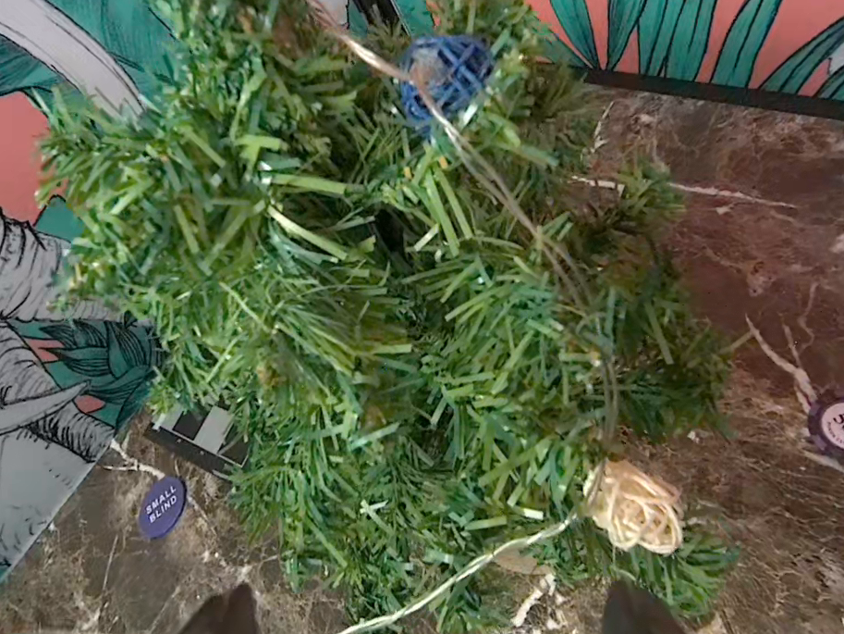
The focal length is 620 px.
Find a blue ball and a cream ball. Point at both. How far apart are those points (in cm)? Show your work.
Blue ball: pixel (446, 75), depth ≈ 17.4 cm
Cream ball: pixel (632, 503), depth ≈ 18.9 cm
Gap across the image ≈ 13.0 cm
Depth gap = 18.9 − 17.4 = 1.5 cm
Distance = √(gap across the image² + depth gap²) = √(13.0² + 1.5²) = 13.1 cm
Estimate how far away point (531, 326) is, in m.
0.164
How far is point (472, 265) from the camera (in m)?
0.175
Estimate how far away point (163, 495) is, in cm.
54.1
